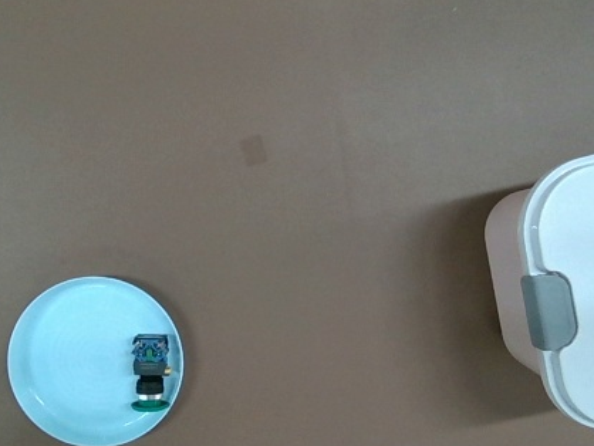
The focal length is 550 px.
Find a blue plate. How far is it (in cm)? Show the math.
Position in the image: (67, 370)
Opposite edges: (7, 362), (184, 362)
Span in the image = 184 − 7 = 177 px
Real span ≈ 18.6 cm
Distance = focal length × real span ÷ span in the image = 550 × 18.6 ÷ 177 = 57.8 cm
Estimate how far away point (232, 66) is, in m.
0.588
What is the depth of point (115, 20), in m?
0.581
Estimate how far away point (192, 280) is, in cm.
60.0
